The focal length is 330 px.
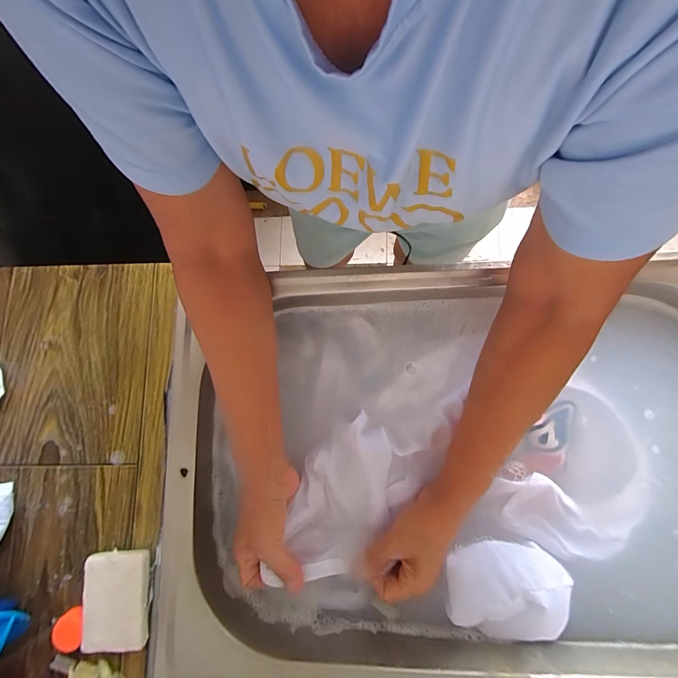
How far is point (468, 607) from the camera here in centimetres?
30.8

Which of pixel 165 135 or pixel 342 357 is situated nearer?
pixel 165 135

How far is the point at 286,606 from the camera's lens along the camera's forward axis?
0.353m

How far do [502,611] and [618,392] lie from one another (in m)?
0.247

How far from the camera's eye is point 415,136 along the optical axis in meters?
0.170

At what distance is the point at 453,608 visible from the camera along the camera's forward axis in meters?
0.312

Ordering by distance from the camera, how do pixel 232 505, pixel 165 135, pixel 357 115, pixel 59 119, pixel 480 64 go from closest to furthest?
pixel 480 64
pixel 357 115
pixel 165 135
pixel 232 505
pixel 59 119

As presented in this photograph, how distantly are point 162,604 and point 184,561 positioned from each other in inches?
1.57

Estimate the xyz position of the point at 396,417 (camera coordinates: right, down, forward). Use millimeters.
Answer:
(64, 87, 365)

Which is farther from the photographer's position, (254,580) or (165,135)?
(254,580)

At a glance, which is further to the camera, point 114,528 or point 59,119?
point 59,119

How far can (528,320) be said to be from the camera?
27.4cm

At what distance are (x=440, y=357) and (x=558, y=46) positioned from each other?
0.906 ft

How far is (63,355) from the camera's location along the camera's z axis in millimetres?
367

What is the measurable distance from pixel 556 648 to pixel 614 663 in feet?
0.144

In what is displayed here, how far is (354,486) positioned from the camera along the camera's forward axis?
0.346 m

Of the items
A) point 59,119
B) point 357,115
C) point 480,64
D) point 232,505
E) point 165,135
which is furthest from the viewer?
point 59,119

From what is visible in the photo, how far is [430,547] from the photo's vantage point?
1.020 feet

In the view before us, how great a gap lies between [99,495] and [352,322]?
0.318m

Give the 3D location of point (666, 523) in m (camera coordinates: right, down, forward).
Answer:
(0.320, 0.180, 0.324)

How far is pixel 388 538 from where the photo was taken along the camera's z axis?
32.5 centimetres

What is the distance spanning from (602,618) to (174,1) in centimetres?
54.3

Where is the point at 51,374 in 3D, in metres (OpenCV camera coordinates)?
(-0.315, 0.039, 0.364)
